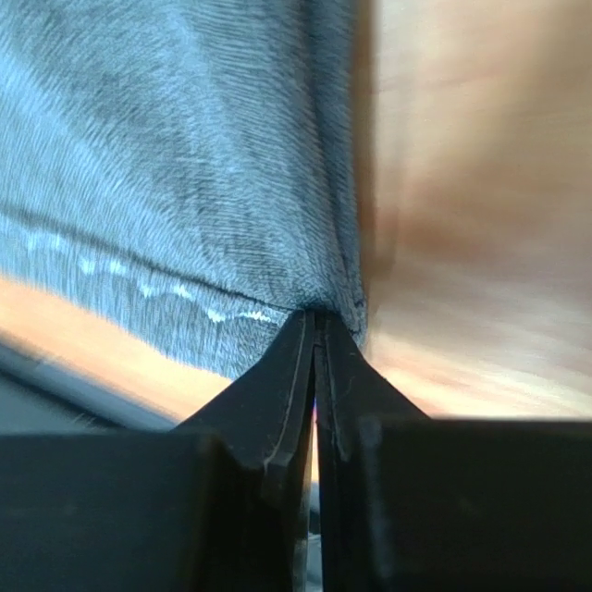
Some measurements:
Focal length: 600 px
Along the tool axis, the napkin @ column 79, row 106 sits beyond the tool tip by 4.5 cm.
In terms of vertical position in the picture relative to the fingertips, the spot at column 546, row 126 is further up.
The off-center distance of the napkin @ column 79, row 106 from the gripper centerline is 6.0 cm left.
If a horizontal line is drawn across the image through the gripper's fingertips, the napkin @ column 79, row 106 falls above it.
